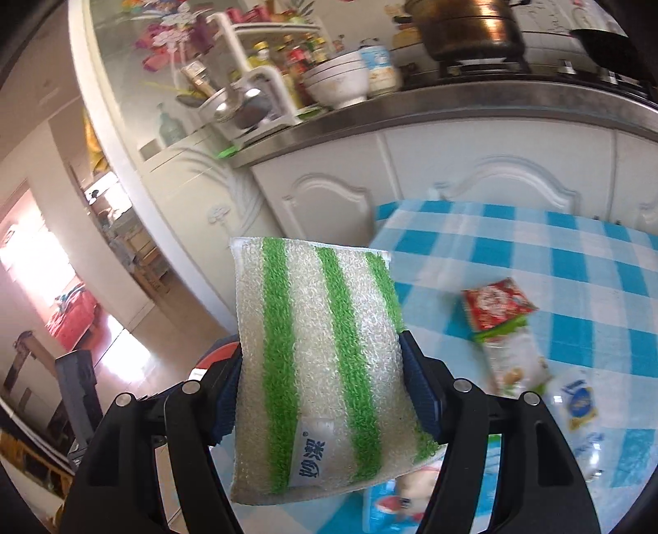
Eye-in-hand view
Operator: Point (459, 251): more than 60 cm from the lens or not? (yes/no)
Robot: no
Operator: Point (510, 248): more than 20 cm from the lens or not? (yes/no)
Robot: yes
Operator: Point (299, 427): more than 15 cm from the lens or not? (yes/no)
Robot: no
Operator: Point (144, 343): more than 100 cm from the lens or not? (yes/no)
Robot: yes
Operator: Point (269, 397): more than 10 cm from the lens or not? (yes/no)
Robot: no
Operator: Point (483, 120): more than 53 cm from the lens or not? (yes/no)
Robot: no
